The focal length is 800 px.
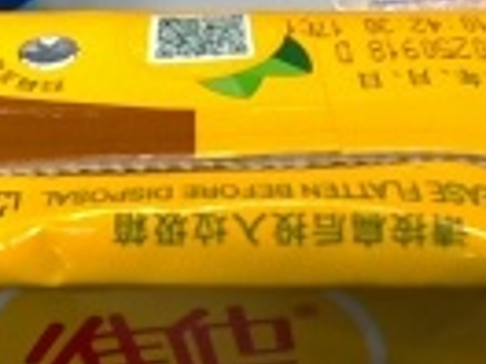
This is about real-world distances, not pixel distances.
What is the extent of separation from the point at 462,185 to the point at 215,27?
33 mm

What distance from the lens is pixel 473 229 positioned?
6.2 cm

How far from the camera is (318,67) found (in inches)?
3.08

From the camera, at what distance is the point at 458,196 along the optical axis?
64 mm

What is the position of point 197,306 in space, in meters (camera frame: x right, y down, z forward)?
(-0.004, 0.010, 0.062)

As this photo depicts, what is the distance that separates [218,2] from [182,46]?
0.904 feet

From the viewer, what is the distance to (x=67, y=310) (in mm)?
62

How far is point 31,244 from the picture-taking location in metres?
0.06

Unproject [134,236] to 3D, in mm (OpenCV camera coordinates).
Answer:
(-8, 4, 61)

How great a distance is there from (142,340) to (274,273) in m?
0.01

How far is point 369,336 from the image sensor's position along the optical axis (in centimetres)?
6.4

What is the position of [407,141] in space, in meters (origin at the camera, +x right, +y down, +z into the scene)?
(0.014, -0.003, 0.069)

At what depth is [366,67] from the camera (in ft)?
0.26

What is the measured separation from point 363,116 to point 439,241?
15mm

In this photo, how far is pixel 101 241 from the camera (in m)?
0.06

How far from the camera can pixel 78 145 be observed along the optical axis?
2.72 inches
